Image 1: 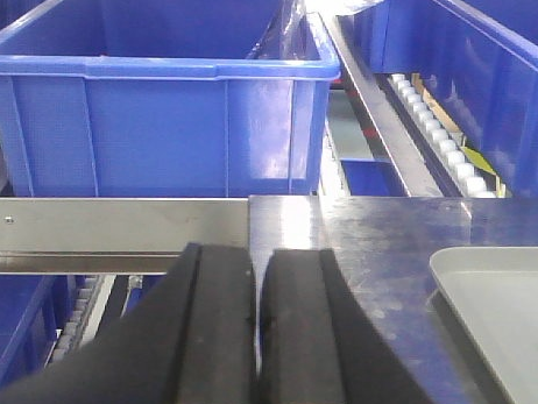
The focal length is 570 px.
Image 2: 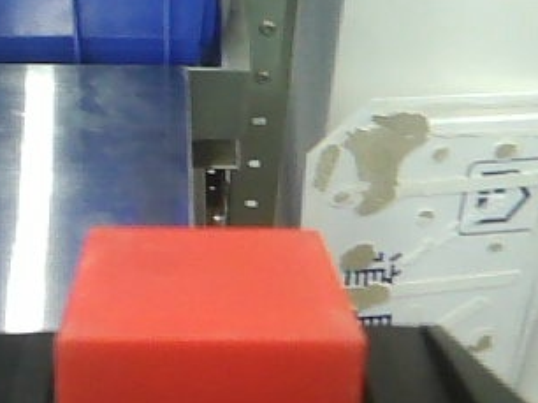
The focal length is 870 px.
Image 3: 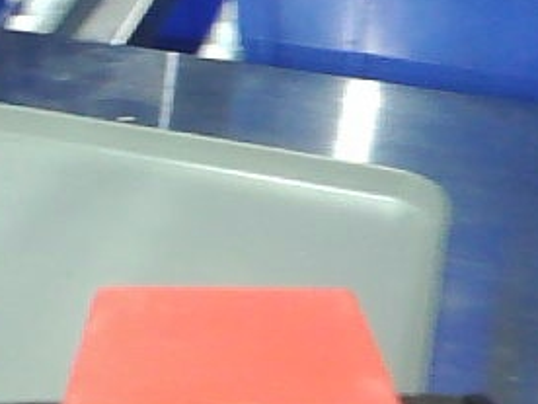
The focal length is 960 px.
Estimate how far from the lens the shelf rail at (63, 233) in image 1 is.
60.2 cm
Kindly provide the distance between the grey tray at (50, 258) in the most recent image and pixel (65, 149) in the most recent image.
10.0 cm
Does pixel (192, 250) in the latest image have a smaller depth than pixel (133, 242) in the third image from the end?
Yep
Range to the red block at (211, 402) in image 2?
8.9 cm
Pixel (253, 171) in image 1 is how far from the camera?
59.3 cm
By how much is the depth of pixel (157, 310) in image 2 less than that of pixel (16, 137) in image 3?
48.8 cm
